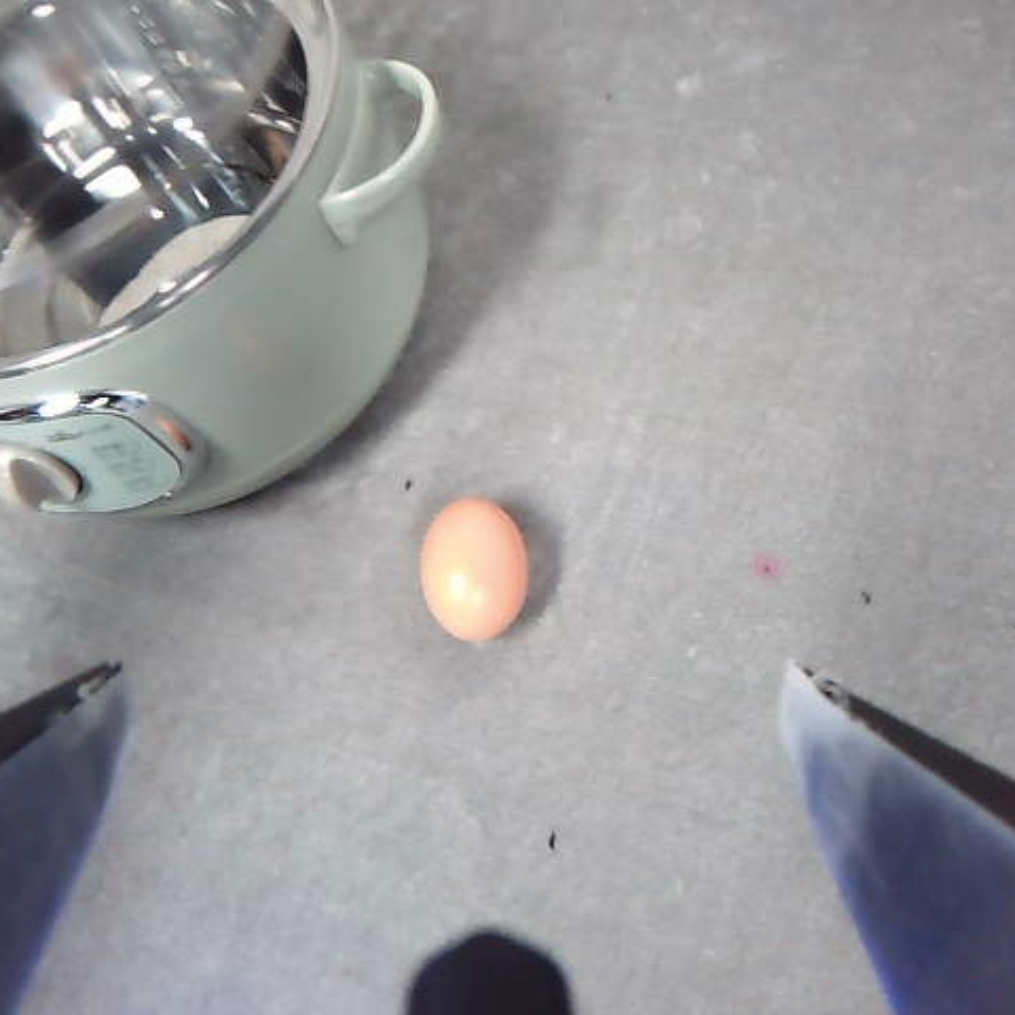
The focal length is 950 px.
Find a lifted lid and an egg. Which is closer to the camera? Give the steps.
Lifted lid: at (62, 149), depth ~ 45.4 cm
Egg: at (476, 567), depth ~ 36.7 cm
Comparison: 36.7 < 45.4
Closer to the camera: egg
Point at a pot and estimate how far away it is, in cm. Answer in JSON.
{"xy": [210, 360], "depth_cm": 35.1}
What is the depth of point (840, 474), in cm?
38.4
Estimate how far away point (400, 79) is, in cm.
37.3
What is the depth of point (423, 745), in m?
0.379
